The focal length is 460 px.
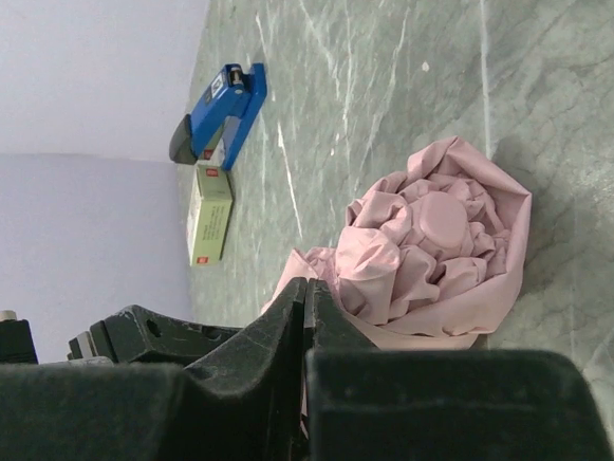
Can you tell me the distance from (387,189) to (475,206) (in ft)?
0.10

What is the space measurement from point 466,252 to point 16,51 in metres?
0.66

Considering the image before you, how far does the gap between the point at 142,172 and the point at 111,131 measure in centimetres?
10.9

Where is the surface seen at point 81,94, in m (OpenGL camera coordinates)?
(-0.335, 0.202, -0.696)

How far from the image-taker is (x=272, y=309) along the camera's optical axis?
11.4 centimetres

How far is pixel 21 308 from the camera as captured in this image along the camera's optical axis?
714 mm

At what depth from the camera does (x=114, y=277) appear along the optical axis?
783mm

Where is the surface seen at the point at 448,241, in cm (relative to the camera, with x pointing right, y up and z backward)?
(4.4, -0.3, -14.2)

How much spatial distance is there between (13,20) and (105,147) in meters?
0.30

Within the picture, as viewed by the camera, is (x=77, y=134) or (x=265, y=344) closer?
(x=265, y=344)

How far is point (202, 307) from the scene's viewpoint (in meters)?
0.69

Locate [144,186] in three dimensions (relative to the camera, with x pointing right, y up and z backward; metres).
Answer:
(-0.305, 0.082, -0.874)

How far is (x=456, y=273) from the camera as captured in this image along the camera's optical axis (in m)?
0.14

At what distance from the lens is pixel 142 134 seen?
81.9 centimetres

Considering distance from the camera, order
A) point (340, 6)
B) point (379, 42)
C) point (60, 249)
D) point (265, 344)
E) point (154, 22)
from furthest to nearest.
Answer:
point (60, 249) > point (154, 22) > point (340, 6) > point (379, 42) > point (265, 344)

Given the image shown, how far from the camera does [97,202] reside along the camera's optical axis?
828 millimetres

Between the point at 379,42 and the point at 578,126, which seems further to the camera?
the point at 379,42

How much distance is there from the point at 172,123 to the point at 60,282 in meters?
0.32

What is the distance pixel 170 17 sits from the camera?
59.2cm

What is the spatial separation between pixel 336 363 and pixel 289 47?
1.105ft

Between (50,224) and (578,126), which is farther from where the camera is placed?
(50,224)

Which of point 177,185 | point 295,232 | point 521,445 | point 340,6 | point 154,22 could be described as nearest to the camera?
point 521,445

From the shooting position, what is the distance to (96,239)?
2.623 ft
